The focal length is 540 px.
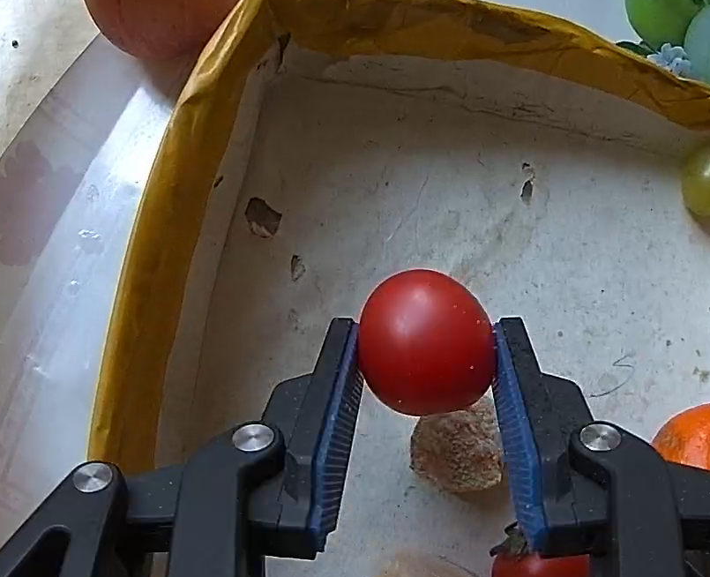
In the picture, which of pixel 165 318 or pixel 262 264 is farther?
pixel 262 264

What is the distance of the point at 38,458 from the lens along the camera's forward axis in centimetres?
14.9

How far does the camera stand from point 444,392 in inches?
4.24

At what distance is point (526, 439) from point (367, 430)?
0.078 metres

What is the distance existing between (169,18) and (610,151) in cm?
15.6

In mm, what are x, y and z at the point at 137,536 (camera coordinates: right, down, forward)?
(-34, 39, 73)

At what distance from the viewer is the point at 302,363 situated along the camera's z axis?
0.154 meters

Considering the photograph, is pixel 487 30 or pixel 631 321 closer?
pixel 487 30

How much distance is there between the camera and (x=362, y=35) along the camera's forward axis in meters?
0.143

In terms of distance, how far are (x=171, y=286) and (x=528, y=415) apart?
85 mm

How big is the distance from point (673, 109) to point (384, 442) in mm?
143

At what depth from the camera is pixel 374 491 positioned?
0.490ft

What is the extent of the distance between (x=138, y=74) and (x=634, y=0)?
203 millimetres

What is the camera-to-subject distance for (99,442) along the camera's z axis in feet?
0.333

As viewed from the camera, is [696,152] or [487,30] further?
[696,152]

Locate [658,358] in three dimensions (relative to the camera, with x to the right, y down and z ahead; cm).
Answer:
(10.0, 2.7, 16.1)

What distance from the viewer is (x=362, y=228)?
16.2 centimetres

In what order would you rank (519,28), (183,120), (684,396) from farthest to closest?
(684,396)
(519,28)
(183,120)

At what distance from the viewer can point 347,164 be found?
0.165 metres

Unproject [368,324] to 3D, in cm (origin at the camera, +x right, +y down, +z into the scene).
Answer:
(0.3, 0.7, 11.4)

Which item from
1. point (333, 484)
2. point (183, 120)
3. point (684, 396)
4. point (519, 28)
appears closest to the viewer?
point (333, 484)

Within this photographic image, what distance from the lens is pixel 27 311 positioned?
0.511 feet

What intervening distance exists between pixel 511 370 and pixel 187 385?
0.289 ft
